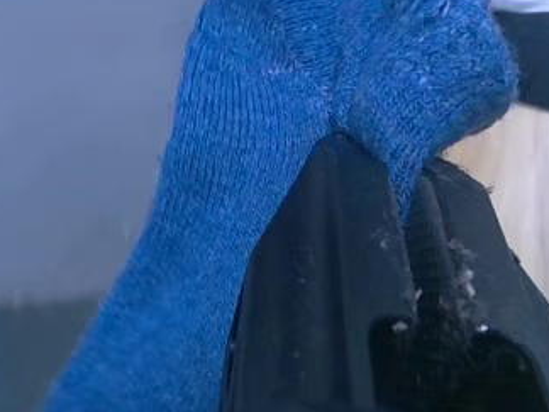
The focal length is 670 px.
[request] Which would the camera see as farther away: the sock at (316, 95) or pixel (458, 250)?
[reply] the sock at (316, 95)
[request] What's the camera's distance to pixel (404, 346), in millimetres?
[reply] about 63 mm
[request] Estimate the real-world distance between pixel (399, 267) and the sock at (316, 95). Use millimetres.
[reply] about 43 mm
[request] depth of pixel (170, 282)
Use millimetres.
[reply] about 93 mm
